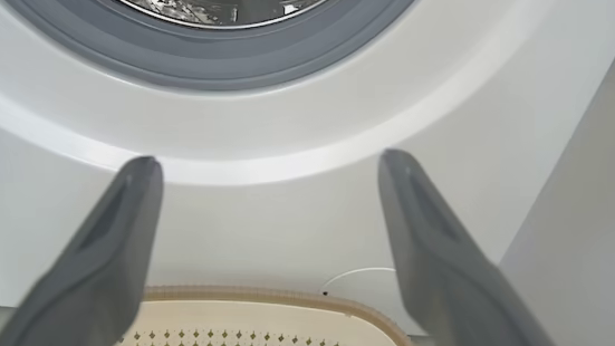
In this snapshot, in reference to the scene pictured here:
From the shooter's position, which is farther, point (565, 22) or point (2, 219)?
point (2, 219)

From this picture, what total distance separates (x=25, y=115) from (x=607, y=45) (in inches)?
15.93

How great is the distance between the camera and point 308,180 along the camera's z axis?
1.421 ft

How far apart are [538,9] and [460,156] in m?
0.124

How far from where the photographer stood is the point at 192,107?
40.3 cm

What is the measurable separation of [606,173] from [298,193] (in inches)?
24.81

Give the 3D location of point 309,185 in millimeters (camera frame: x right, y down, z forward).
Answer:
(2, 9, 437)

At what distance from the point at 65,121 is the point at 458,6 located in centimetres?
29.0

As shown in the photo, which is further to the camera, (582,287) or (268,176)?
(582,287)

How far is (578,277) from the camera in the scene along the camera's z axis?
2.317 ft

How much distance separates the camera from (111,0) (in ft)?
1.226

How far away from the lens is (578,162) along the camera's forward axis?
0.880 metres

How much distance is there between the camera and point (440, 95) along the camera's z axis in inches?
15.47

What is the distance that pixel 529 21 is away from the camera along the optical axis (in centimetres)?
35.1

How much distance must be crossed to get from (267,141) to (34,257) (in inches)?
9.00

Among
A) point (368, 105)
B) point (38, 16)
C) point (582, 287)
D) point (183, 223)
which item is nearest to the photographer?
point (38, 16)

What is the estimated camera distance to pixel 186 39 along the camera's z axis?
0.383 meters

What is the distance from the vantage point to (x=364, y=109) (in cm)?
40.7

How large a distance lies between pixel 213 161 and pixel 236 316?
13.2cm

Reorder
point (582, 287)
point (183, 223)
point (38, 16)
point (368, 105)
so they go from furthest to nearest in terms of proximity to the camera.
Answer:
point (582, 287) > point (183, 223) > point (368, 105) > point (38, 16)

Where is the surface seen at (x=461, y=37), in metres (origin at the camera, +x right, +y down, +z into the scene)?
(0.104, -0.091, 0.367)

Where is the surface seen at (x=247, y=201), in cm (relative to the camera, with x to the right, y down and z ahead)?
(-4.7, 2.2, 44.5)

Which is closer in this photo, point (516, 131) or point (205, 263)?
point (516, 131)
